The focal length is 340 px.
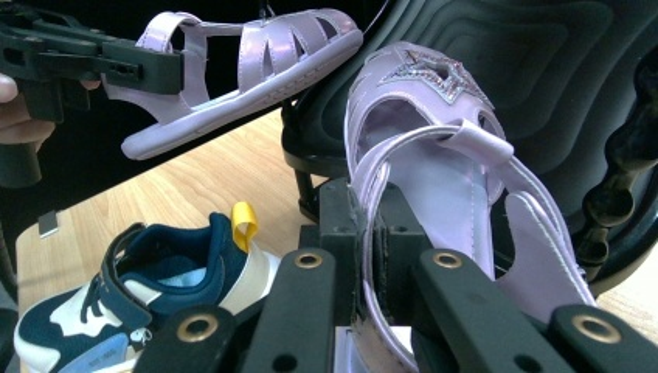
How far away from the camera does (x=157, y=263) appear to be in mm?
276

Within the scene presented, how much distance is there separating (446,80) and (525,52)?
0.547 feet

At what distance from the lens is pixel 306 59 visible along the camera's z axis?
0.649 ft

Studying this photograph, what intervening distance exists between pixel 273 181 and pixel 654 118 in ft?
1.236

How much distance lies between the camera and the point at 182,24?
0.675 feet

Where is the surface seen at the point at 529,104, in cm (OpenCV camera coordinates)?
(13.6, -5.5, 22.4)

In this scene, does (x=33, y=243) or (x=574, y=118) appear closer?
(x=574, y=118)

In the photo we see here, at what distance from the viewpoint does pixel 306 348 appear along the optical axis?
4.9cm

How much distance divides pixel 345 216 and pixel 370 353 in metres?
0.034

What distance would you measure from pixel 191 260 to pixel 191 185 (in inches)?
8.33

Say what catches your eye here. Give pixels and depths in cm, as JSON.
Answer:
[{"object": "strap", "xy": [371, 204], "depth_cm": 10.5}]

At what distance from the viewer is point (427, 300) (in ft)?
0.220

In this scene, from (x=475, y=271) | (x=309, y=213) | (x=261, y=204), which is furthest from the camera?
(x=261, y=204)

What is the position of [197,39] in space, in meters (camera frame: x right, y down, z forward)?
(-0.086, -0.097, 0.222)

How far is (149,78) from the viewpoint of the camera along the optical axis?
0.192 meters

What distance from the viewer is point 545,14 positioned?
0.250 metres

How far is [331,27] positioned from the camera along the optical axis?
0.202 meters

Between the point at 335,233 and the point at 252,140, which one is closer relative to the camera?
the point at 335,233
